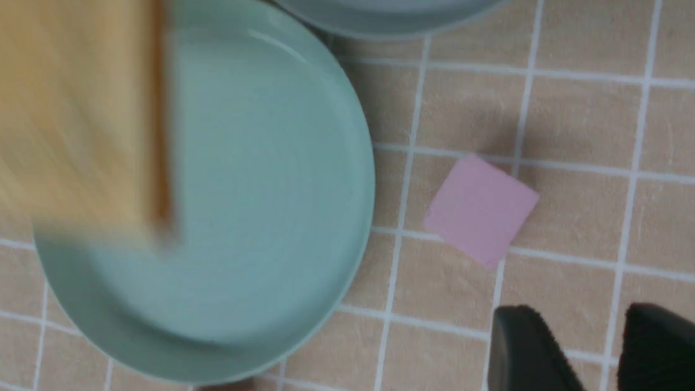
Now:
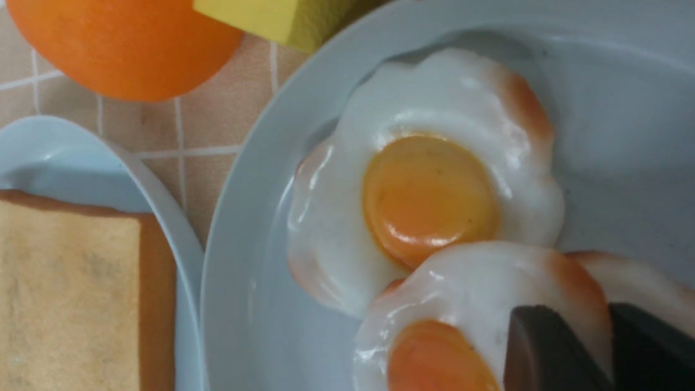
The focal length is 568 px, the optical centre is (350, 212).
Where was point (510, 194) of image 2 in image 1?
out of view
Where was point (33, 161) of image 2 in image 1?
out of view
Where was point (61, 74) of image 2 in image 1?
out of view
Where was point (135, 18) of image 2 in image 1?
out of view
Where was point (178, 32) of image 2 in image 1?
out of view
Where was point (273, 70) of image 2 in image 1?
out of view
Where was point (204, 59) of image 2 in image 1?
out of view
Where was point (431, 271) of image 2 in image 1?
out of view
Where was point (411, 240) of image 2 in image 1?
out of view
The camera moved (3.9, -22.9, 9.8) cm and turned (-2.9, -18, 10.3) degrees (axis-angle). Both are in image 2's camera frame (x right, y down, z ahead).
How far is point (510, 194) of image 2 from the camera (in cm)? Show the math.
In image 1: out of view, so can't triangulate
Depth ≈ 13.5 cm
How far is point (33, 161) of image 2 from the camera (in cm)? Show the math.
In image 1: out of view, so can't triangulate
Depth ≈ 25.4 cm
